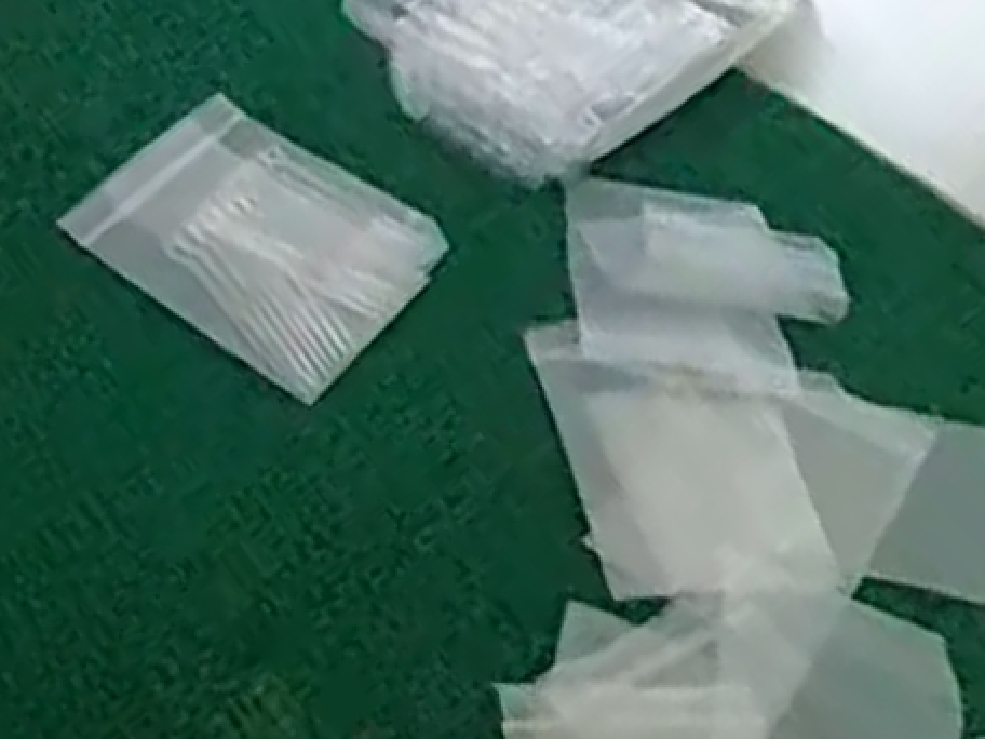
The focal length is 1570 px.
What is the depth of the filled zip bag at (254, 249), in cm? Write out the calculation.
Edge pixels: (140, 150), (387, 328)
Physical size ~ 11.9 cm
Size in pixels = sqrt((387 - 140)**2 + (328 - 150)**2) = 304 px
Depth = focal length * physical size / size in pixels = 1570 * 11.9 / 304 = 61.5 cm
